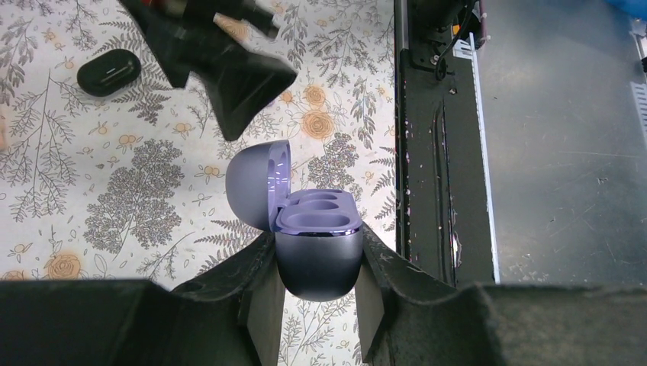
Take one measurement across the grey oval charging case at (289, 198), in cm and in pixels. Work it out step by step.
Actual span ≈ 5.3 cm
Edge pixels: (252, 146), (351, 287)
Apparent span = √((351 - 252)² + (287 - 146)²) = 172 px
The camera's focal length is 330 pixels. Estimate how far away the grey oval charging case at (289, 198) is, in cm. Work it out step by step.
Depth = focal length · actual span / apparent span = 330 · 5.3 / 172 = 10.2 cm
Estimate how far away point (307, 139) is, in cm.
41.3
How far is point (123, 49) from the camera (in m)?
0.365
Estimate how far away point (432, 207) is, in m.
0.430
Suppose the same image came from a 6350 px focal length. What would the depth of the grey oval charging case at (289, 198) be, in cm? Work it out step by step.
Depth = focal length · actual span / apparent span = 6350 · 5.3 / 172 = 195.7 cm
